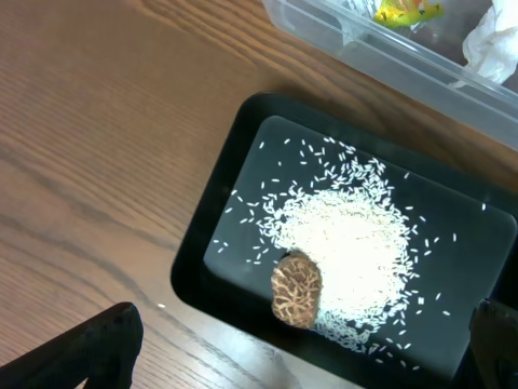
Q: How should the jaws travel relative to themselves to get to the tissue near (506, 41)? Answer in a sentence.
A: The move that takes the tool tip to the tissue near (506, 41), in its own frame, is 0.16 m right, 0.06 m up and 0.23 m forward.
